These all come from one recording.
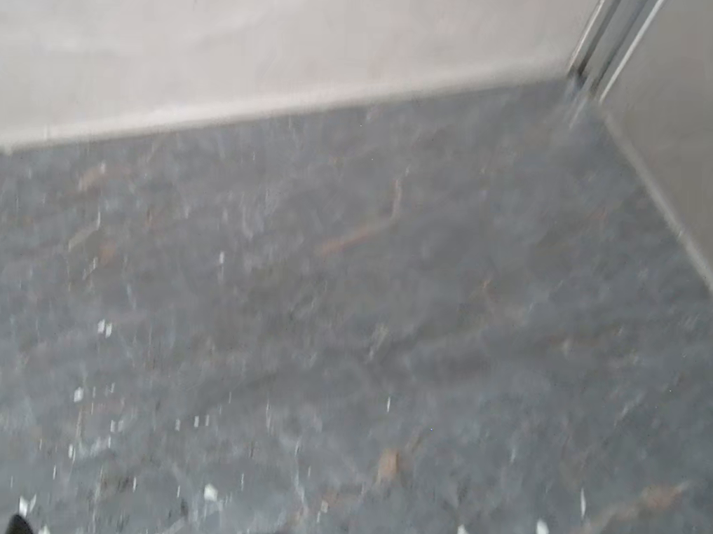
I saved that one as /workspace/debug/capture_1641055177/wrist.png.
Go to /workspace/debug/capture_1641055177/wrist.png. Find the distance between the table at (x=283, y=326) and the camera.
361mm
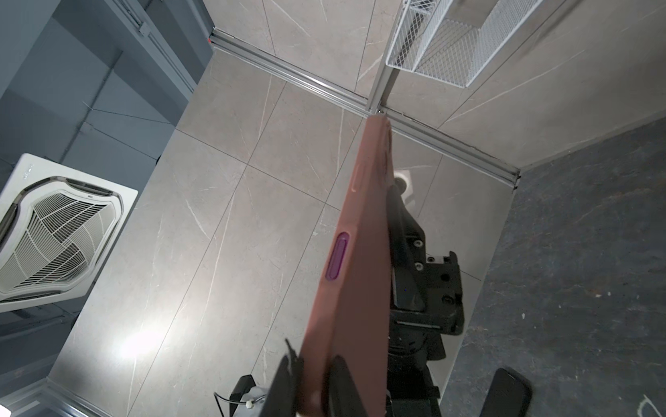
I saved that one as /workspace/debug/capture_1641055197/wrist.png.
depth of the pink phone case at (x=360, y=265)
115mm
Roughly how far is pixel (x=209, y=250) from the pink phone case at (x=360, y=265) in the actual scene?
718mm
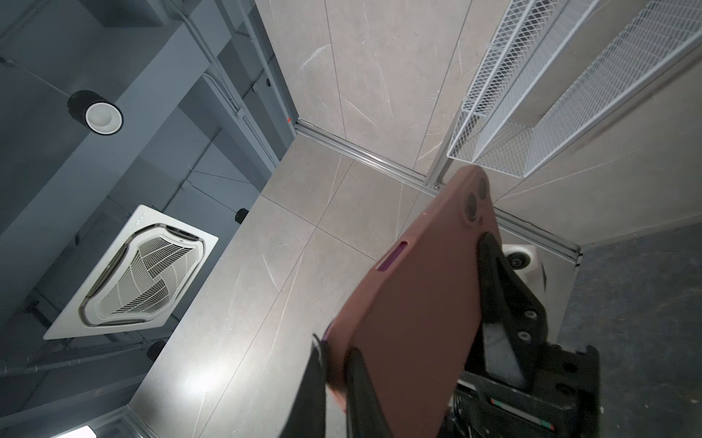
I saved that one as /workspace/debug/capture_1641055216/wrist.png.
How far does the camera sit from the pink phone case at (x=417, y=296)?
110mm
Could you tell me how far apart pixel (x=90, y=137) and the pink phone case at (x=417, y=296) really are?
2132mm
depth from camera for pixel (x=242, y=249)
835mm
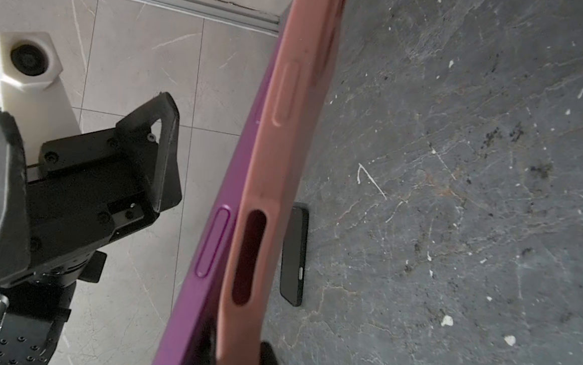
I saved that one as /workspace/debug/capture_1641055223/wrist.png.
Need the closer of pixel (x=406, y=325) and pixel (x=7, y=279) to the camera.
pixel (x=7, y=279)
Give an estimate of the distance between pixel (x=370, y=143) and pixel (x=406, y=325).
194mm
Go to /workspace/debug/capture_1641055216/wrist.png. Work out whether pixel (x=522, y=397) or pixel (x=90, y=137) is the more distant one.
pixel (x=90, y=137)
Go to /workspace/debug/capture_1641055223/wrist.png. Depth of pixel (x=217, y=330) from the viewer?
77mm
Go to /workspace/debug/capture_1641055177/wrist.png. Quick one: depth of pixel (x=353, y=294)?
383mm
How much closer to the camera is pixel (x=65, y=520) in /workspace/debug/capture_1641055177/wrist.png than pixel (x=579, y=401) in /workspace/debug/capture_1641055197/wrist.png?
109mm
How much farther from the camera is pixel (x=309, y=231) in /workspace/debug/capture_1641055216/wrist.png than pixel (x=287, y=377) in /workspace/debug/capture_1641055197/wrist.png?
745mm
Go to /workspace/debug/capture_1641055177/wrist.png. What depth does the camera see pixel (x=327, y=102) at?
506mm
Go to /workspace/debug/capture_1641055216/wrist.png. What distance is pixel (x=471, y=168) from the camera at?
151mm
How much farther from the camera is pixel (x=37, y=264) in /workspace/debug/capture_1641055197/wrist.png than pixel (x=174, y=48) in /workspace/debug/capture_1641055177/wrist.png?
1160mm
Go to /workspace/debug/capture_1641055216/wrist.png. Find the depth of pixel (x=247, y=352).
742mm
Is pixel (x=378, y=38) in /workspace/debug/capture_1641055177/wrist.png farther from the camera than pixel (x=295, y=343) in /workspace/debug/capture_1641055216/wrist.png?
no
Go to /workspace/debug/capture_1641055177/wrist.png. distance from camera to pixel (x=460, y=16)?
499mm
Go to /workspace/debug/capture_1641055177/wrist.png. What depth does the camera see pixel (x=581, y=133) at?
501mm
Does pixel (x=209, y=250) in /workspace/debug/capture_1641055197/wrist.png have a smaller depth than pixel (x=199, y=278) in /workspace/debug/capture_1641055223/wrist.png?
no
